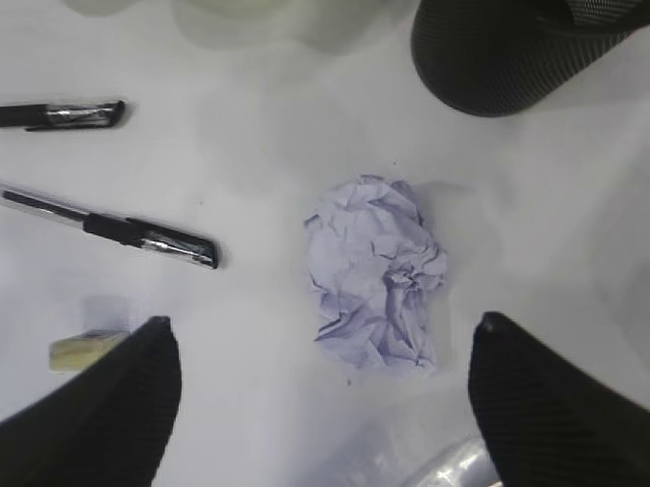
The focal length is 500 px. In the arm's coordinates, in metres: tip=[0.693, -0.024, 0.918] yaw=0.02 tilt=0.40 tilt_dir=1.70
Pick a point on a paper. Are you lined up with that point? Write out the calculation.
Paper: pixel (379, 274)
Going straight down, the gripper lands at: (327, 278)
Gap right in the image ~ 0.021 m
Gap up in the image ~ 0.002 m
Image right, in the arm's axes = (cos(yaw), sin(yaw)) = (cos(0.02), sin(0.02)) = (1.000, 0.020)
Image up, in the arm's axes = (-sin(yaw), cos(yaw)) = (-0.020, 1.000)
Move = gap right * image right + gap up * image up = 0.021 * (1.000, 0.020) + 0.002 * (-0.020, 1.000) = (0.021, 0.002) m
Goal = tip + move = (0.693, -0.024) + (0.021, 0.002) = (0.714, -0.022) m
Distance to move = sqrt(0.021**2 + 0.002**2) = 0.021 m
Lined up (within 0.02 m)? 0.021 >= 0.02, so no
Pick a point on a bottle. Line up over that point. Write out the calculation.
Bottle: pixel (457, 467)
Going straight down, the gripper lands at: (327, 278)
Gap right in the image ~ 0.061 m
Gap up in the image ~ -0.095 m
Image right, in the arm's axes = (cos(yaw), sin(yaw)) = (cos(0.02), sin(0.02)) = (1.000, 0.020)
Image up, in the arm's axes = (-sin(yaw), cos(yaw)) = (-0.020, 1.000)
Move = gap right * image right + gap up * image up = 0.061 * (1.000, 0.020) + (-0.095) * (-0.020, 1.000) = (0.063, -0.094) m
Goal = tip + move = (0.693, -0.024) + (0.063, -0.094) = (0.756, -0.118) m
Distance to move = sqrt(0.063**2 + (-0.094)**2) = 0.113 m
Lined up before moving (within 0.02 m)? 0.113 >= 0.02, so no
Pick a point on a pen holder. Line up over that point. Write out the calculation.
Pen holder: pixel (508, 56)
Going straight down, the gripper lands at: (327, 278)
Gap right in the image ~ 0.067 m
Gap up in the image ~ 0.085 m
Image right, in the arm's axes = (cos(yaw), sin(yaw)) = (cos(0.02), sin(0.02)) = (1.000, 0.020)
Image up, in the arm's axes = (-sin(yaw), cos(yaw)) = (-0.020, 1.000)
Move = gap right * image right + gap up * image up = 0.067 * (1.000, 0.020) + 0.085 * (-0.020, 1.000) = (0.065, 0.086) m
Goal = tip + move = (0.693, -0.024) + (0.065, 0.086) = (0.758, 0.062) m
Distance to move = sqrt(0.065**2 + 0.086**2) = 0.108 m
Lined up before moving (within 0.02 m)? 0.108 >= 0.02, so no
